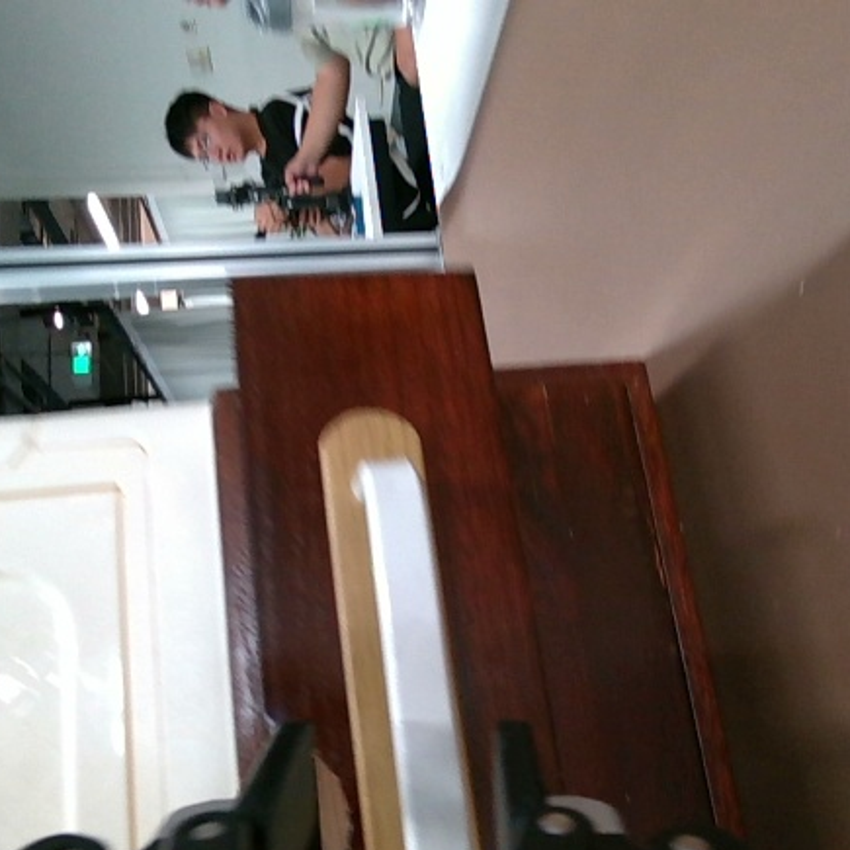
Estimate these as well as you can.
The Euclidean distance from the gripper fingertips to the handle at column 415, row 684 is 0.7 in.
